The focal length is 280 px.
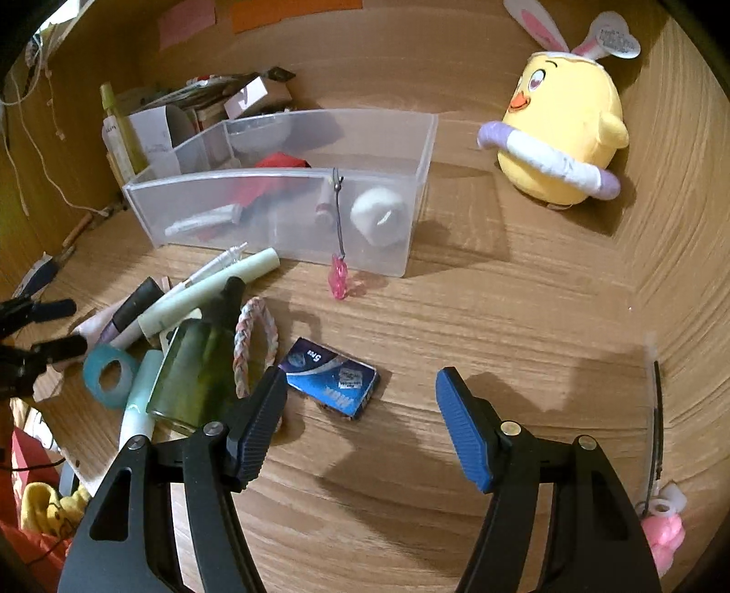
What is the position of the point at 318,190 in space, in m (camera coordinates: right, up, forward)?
(-0.023, 0.062, 0.145)

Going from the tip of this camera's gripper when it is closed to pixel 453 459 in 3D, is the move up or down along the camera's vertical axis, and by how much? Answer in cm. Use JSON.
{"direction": "down", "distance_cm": 3.6}

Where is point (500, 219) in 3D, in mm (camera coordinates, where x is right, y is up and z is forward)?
(128, 77, 227)

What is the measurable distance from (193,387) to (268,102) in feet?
1.222

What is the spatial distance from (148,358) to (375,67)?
16.06 inches

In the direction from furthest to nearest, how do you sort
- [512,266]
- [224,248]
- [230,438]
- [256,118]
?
[256,118] > [224,248] > [512,266] > [230,438]

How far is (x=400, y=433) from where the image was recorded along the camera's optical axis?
0.122 m

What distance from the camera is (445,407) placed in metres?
0.101

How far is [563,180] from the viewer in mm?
168

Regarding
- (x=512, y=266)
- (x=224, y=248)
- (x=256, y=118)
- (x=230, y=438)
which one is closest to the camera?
(x=230, y=438)

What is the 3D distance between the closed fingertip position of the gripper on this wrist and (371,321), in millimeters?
45

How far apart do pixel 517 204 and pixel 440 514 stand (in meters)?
0.275

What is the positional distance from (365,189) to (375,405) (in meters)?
0.109

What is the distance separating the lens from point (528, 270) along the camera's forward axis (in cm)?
18.5

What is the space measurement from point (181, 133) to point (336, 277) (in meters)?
0.331

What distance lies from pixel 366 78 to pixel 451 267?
30.6 cm

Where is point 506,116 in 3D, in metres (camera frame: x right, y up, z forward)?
(0.152, 0.194, 0.215)

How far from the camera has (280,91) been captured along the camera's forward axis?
306mm

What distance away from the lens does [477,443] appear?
6.9 centimetres

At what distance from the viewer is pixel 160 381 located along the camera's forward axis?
103 millimetres

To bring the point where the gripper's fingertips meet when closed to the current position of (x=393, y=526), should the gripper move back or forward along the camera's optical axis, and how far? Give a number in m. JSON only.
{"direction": "back", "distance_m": 0.036}

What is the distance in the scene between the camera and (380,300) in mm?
174

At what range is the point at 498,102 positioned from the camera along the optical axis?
0.268m

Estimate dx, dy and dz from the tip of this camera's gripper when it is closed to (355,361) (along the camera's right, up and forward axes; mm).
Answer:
(-3, 7, 10)

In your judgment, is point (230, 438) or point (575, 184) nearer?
point (230, 438)

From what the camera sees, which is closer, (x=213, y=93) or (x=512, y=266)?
(x=512, y=266)

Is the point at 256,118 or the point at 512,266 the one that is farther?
the point at 256,118
